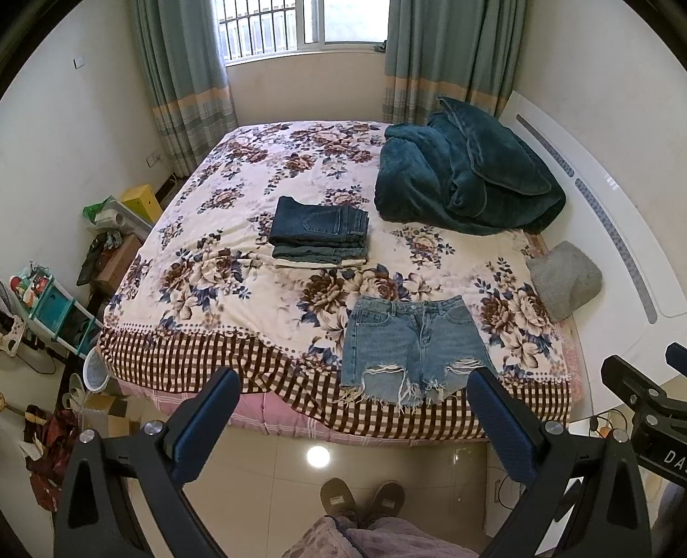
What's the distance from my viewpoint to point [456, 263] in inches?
around 39.4 in
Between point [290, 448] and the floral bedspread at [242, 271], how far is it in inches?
around 31.1 in
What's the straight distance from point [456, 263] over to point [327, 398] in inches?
around 26.9 in
